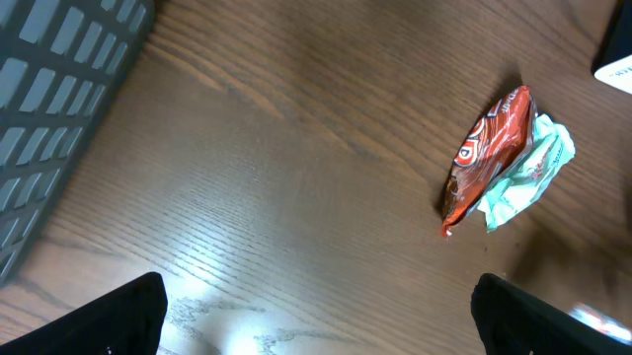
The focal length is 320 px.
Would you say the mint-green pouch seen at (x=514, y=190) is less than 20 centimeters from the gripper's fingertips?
no
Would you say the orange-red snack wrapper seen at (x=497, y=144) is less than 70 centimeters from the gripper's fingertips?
yes
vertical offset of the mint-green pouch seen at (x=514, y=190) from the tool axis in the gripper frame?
down by 7.1 centimeters
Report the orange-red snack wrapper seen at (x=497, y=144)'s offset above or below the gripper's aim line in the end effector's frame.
down by 3.5 centimeters
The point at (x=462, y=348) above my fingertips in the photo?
no
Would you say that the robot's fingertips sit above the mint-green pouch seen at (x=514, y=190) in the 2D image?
no
